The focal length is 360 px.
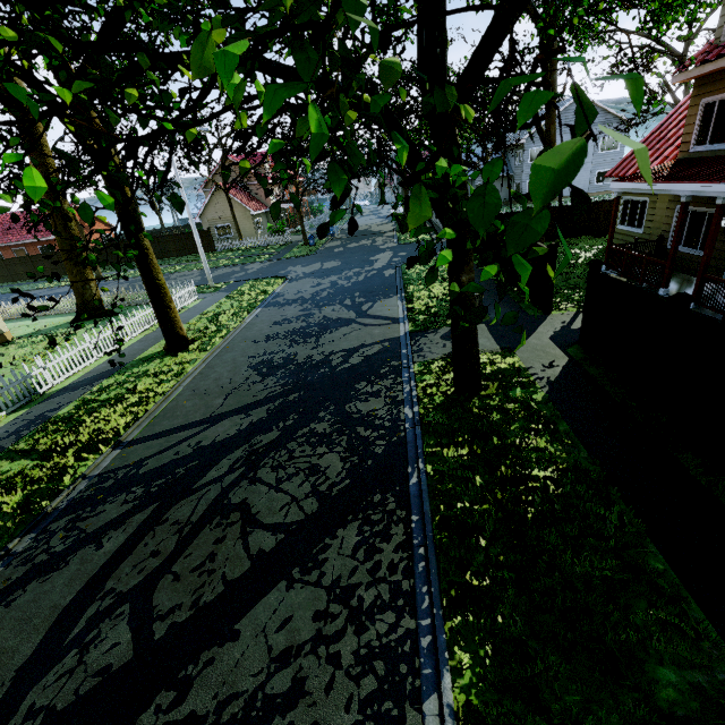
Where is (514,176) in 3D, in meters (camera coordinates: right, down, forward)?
(17.47, -21.37, 41.56)

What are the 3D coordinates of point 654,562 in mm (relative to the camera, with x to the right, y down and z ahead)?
(3612, 2476, 4488)

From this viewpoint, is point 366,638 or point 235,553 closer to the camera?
point 366,638

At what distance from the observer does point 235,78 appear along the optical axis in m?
1.57

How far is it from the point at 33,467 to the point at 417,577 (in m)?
8.61

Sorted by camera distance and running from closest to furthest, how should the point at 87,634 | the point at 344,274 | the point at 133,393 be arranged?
the point at 87,634
the point at 133,393
the point at 344,274

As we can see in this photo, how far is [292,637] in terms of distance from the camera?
14.3ft

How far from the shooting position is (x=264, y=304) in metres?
18.2

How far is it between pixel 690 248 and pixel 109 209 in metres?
16.0

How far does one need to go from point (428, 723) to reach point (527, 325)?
10.2 metres

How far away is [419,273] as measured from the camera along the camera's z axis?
64.4ft

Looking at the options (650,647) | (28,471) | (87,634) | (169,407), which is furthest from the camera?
(169,407)

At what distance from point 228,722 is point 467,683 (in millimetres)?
2494

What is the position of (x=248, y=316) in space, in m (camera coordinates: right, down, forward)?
(-5.20, -2.09, 16.55)

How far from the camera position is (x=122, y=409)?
9945mm

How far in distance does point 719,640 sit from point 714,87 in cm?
1451

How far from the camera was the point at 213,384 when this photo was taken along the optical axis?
10789 millimetres

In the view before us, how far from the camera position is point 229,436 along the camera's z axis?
8266 mm

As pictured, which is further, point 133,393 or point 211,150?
point 211,150

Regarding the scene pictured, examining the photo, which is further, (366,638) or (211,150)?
(211,150)

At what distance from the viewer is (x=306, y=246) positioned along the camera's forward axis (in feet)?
113

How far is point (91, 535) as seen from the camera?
6191mm

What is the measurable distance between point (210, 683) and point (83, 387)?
10684 millimetres
